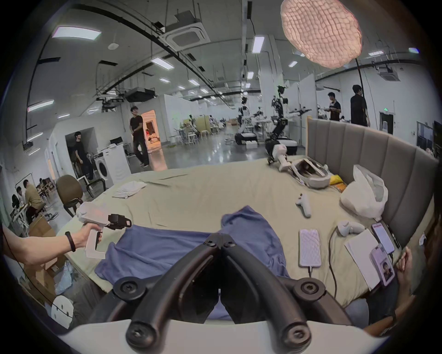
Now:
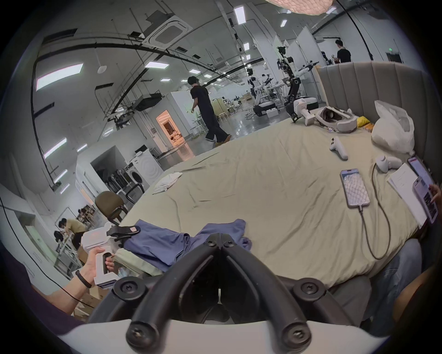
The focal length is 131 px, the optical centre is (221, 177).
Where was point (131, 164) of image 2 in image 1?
[101, 154]
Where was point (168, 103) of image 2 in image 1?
[157, 104]
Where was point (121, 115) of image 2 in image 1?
[111, 99]
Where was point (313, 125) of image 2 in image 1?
[286, 172]
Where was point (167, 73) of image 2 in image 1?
[168, 75]
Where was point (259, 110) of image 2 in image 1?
[240, 138]
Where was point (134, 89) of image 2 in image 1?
[133, 78]
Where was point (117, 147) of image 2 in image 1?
[95, 130]
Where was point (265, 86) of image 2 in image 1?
[253, 117]
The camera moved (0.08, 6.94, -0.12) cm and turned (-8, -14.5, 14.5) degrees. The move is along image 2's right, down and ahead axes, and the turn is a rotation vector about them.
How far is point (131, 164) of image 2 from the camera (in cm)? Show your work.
Match in image 1: (101, 154)
Lens distortion: too large to triangulate
Depth ~ 239.4 cm
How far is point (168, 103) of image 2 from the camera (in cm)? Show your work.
Match in image 1: (157, 104)
Lens distortion: too large to triangulate
Depth ~ 637.9 cm
